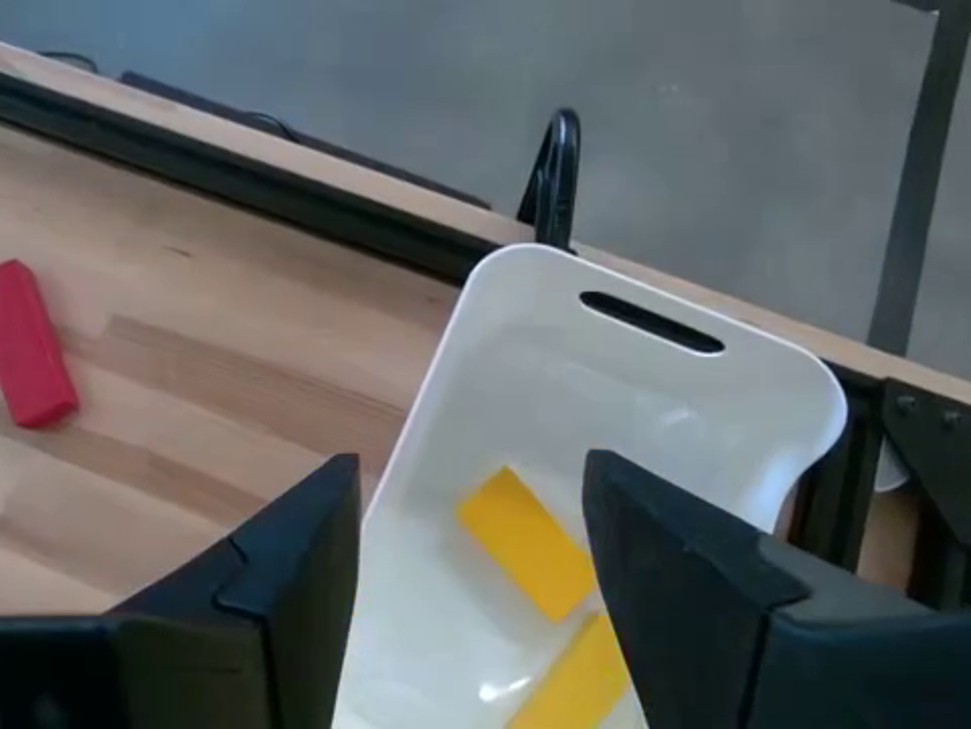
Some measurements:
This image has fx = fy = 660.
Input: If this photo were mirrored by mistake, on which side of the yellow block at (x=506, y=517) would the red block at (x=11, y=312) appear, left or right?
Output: right
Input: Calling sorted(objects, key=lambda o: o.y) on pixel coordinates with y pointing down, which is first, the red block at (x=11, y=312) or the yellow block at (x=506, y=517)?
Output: the red block
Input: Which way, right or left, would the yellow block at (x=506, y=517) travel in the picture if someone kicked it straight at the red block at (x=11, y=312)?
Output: left
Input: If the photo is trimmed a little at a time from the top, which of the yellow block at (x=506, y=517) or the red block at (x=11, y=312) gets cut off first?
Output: the red block
